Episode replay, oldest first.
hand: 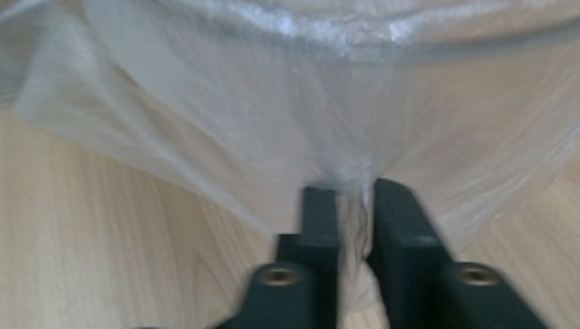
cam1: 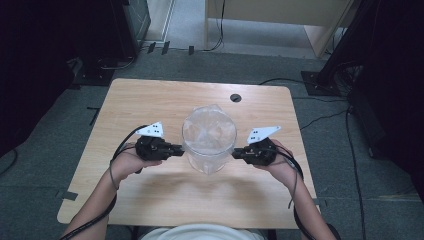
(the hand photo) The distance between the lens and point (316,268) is 75 millimeters.
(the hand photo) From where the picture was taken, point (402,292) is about 74 millimeters away.
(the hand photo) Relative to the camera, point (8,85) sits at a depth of 327 millimeters.
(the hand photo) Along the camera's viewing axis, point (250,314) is 60 millimeters out.
